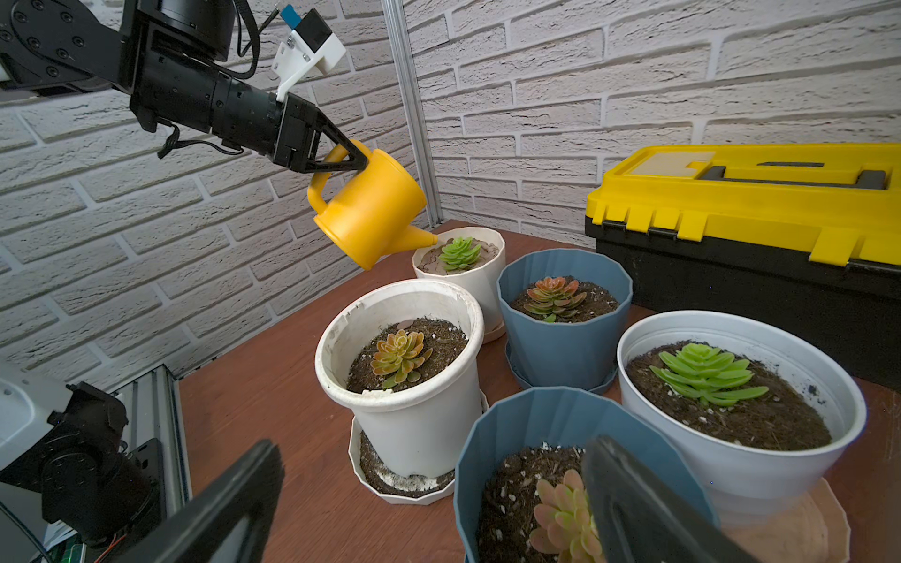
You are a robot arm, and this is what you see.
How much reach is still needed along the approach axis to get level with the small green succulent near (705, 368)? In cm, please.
The gripper's remaining advance to be level with the small green succulent near (705, 368) is 12.4 cm.
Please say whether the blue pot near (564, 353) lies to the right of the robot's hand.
Yes.
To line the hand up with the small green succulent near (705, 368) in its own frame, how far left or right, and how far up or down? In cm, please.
The in-plane displacement from the gripper axis to the small green succulent near (705, 368) amounts to 20.4 cm to the right and 7.7 cm down.
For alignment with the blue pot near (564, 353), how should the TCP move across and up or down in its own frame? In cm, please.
The in-plane displacement from the gripper axis to the blue pot near (564, 353) amounts to 12.7 cm to the right and 11.6 cm down.
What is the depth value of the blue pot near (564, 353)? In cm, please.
The depth at the blue pot near (564, 353) is 31.4 cm.
